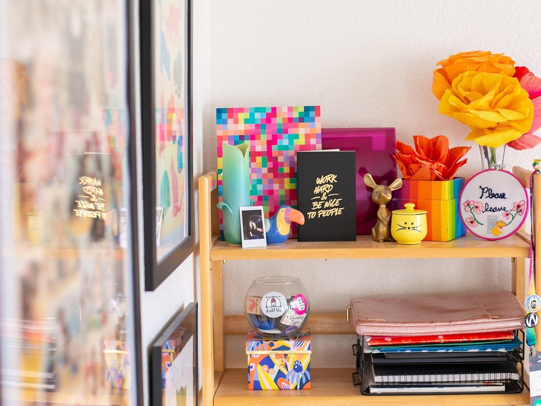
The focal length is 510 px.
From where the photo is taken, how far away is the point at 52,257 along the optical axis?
40 cm

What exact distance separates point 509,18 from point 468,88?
1.03 feet

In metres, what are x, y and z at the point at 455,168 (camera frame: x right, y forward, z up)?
(0.44, 1.21, 0.08)

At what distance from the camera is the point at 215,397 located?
1.19 meters

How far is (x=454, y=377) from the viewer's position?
3.88 feet

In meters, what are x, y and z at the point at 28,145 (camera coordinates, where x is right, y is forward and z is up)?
(-0.17, 0.37, 0.04)

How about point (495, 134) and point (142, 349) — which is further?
point (495, 134)

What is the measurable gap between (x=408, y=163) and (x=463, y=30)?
1.39ft

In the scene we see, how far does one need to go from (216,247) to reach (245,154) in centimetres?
22

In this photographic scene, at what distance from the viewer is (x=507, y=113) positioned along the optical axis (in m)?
1.12

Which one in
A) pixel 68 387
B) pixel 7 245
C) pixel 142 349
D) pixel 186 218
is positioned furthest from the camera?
pixel 186 218

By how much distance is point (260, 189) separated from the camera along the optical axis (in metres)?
1.29

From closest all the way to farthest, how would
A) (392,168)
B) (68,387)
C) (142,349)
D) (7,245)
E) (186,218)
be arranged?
(7,245), (68,387), (142,349), (186,218), (392,168)

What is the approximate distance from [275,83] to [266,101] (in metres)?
0.05

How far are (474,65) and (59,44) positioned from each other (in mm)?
1029

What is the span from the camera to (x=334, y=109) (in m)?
1.39

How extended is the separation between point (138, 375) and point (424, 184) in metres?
0.81

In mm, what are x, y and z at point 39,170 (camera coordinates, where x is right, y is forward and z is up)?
(-169, 380, 24)

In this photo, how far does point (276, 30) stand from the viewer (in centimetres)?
138

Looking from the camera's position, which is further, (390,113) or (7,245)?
(390,113)

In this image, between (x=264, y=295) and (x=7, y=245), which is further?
(x=264, y=295)

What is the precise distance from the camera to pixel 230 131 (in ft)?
4.20

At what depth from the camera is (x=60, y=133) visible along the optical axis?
16.5 inches
